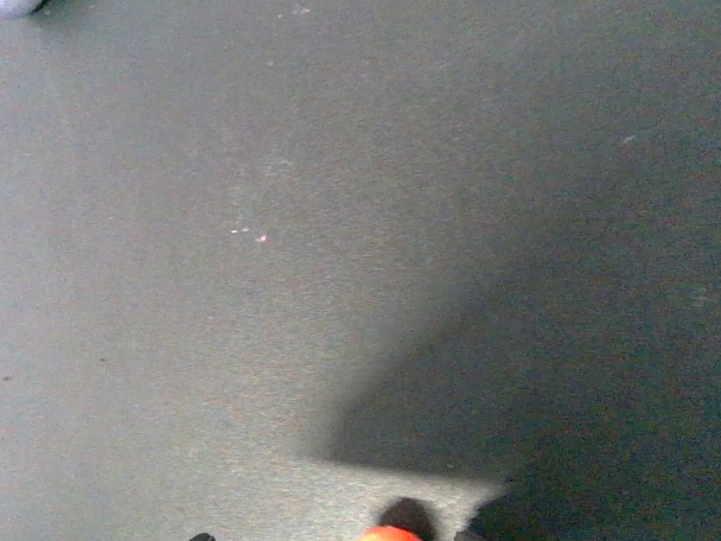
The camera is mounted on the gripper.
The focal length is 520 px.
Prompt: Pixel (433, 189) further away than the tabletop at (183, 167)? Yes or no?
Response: No

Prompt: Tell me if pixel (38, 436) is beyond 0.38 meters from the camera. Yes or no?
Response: No

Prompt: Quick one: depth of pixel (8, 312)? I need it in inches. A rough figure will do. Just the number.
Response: 8

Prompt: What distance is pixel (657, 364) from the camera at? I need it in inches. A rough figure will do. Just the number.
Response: 4

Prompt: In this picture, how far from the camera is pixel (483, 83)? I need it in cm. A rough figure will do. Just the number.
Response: 11

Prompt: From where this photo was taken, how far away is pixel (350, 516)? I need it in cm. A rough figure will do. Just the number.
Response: 12

